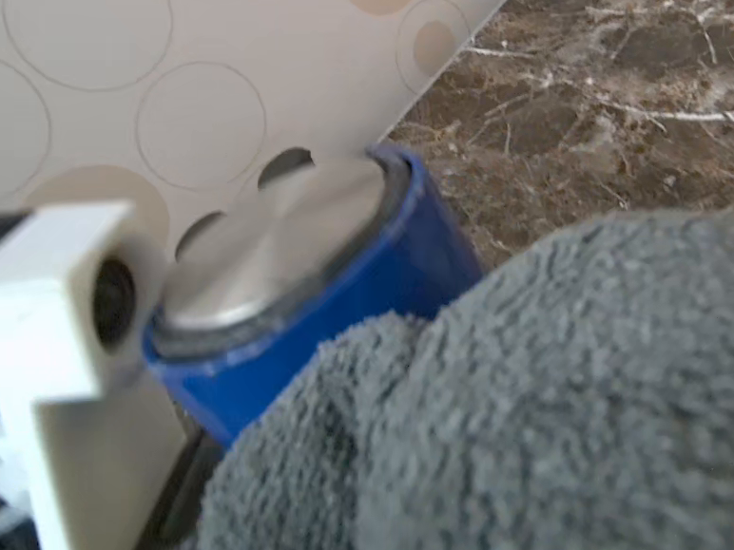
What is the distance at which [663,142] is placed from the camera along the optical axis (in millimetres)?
427

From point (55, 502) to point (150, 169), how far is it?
45.6cm

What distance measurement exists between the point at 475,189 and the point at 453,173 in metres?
0.034

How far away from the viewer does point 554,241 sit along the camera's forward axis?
0.082 meters

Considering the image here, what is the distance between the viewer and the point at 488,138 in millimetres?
538

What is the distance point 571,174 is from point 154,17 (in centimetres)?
34.5

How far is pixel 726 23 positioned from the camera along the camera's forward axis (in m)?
0.447

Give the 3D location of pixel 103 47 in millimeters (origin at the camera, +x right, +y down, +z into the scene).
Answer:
(-187, -162, 537)

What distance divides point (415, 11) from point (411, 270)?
0.596 meters

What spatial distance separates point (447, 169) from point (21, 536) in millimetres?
409

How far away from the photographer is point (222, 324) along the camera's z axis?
12.7 centimetres

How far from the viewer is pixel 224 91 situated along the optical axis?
594 millimetres

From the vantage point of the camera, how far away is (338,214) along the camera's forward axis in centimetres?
13.3

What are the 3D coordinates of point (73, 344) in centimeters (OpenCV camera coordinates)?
(-5.2, 1.1, 14.5)

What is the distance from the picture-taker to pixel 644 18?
50.7 cm

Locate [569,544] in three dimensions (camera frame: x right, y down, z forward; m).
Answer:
(0.020, 0.024, 0.063)

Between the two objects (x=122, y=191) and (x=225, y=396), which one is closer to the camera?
(x=225, y=396)

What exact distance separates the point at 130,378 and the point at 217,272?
0.034m

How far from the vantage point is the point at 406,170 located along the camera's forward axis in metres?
0.137
